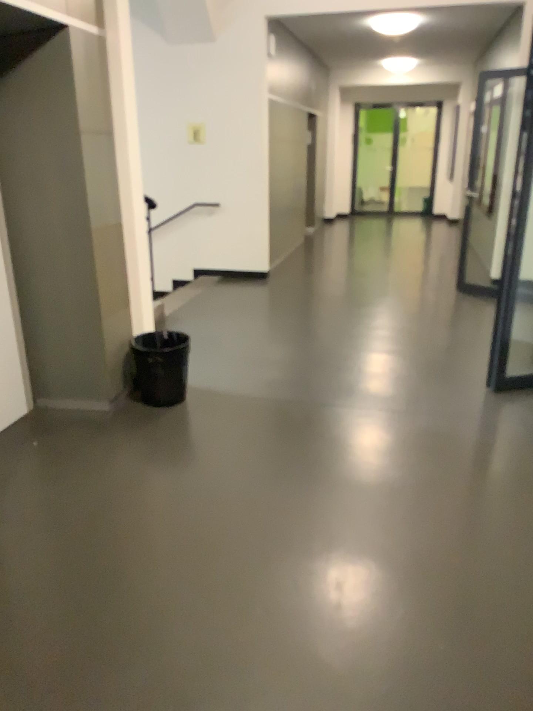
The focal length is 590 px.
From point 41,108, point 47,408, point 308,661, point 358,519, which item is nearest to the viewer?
point 308,661

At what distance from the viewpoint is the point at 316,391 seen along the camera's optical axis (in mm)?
3820

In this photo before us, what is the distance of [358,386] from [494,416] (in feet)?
2.84

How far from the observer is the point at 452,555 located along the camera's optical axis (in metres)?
2.28

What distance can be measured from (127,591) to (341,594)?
30.1 inches

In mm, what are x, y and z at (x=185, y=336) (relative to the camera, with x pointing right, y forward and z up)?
(-573, 4234, 84)

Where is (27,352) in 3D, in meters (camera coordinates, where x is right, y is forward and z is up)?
(-1.42, 3.50, -0.03)

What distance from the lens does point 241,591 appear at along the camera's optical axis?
2.10 m

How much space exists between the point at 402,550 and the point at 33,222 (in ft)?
8.26

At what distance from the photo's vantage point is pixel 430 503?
262cm

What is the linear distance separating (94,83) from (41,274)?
3.55 ft

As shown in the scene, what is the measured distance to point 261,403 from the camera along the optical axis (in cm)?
367

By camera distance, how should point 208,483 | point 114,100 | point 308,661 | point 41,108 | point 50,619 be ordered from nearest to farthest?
point 308,661 < point 50,619 < point 208,483 < point 41,108 < point 114,100

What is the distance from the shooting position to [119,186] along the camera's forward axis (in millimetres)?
3365

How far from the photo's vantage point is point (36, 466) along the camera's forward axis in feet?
9.66

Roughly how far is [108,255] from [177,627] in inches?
85.7

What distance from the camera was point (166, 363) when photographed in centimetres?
353

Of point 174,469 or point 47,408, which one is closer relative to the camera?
point 174,469

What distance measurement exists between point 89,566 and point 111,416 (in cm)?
137

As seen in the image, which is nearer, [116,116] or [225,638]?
[225,638]

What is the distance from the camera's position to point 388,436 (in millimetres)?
3225

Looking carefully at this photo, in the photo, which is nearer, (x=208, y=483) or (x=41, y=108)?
(x=208, y=483)

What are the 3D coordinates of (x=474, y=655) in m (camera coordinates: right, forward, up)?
(0.65, 1.83, -0.96)
